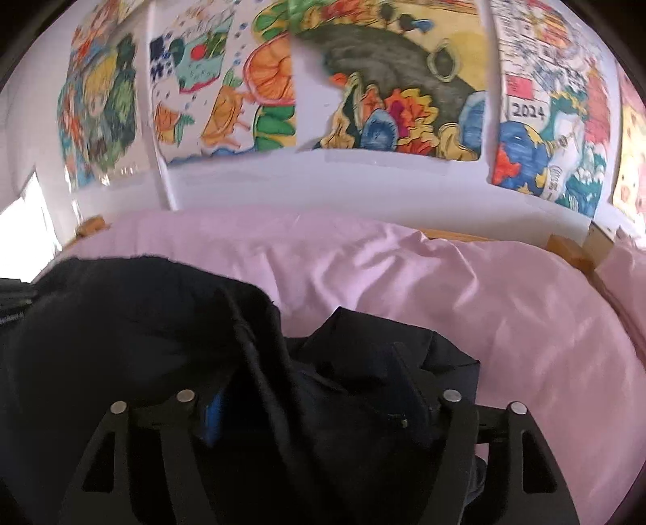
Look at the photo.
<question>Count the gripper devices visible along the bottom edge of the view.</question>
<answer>There are two grippers.</answer>
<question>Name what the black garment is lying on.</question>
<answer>The pink bedding</answer>
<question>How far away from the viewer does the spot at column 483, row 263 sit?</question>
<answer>approx. 22.6 centimetres</answer>
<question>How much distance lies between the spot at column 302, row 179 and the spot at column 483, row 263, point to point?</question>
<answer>approx. 26.3 centimetres</answer>
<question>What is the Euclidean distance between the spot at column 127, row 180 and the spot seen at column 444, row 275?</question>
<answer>approx. 61.2 centimetres</answer>
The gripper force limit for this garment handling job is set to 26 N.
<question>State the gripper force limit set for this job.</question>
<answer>26 N</answer>
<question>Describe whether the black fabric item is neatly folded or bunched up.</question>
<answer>It is bunched up and not neatly folded.</answer>
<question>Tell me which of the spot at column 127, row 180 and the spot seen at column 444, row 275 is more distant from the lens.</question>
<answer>the spot at column 127, row 180</answer>
